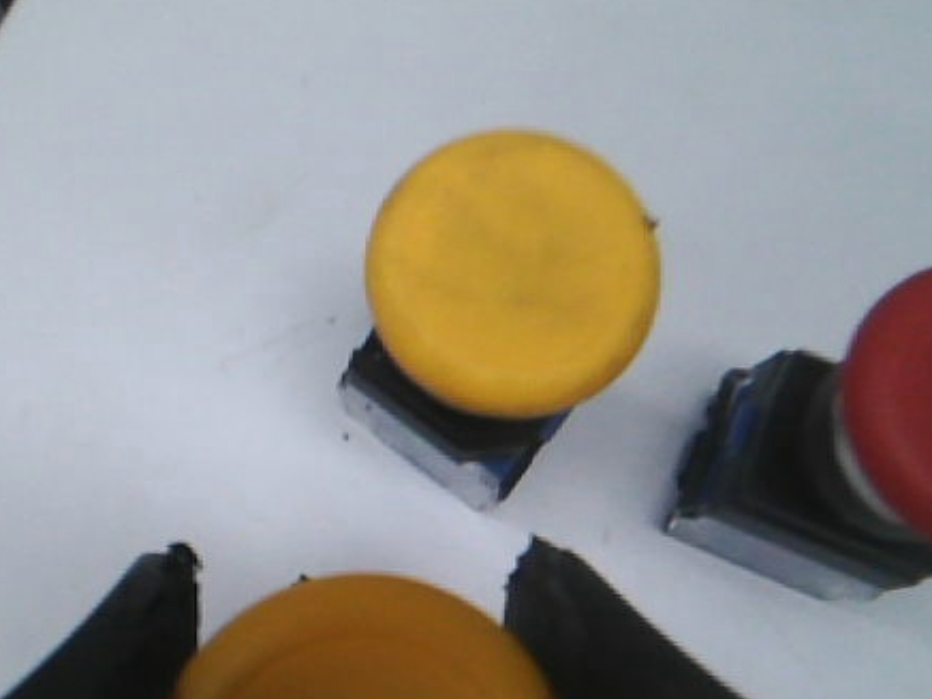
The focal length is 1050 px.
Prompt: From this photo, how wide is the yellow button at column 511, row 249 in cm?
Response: 4

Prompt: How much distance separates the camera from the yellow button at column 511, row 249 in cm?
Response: 13

